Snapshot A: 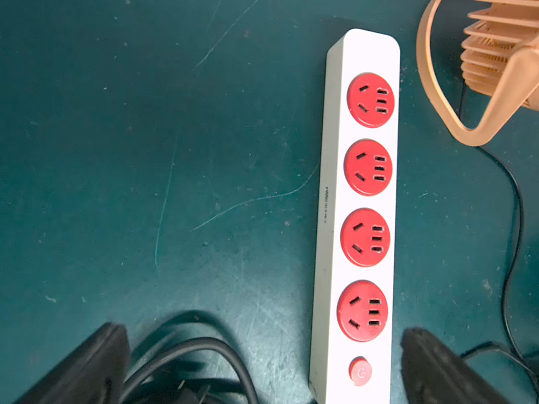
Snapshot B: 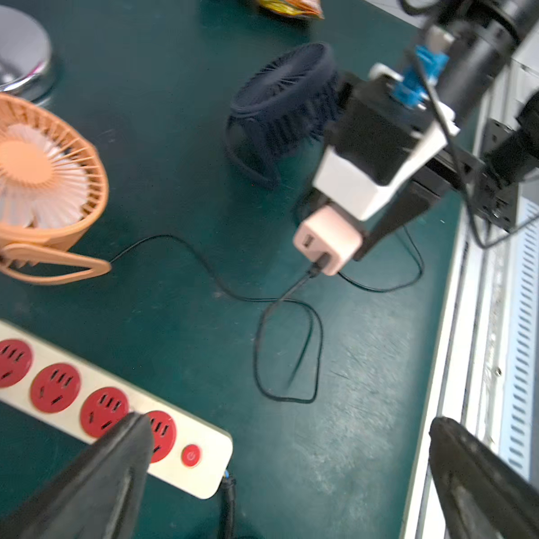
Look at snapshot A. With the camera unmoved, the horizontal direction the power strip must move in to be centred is left.
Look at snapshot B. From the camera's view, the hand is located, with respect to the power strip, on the right.
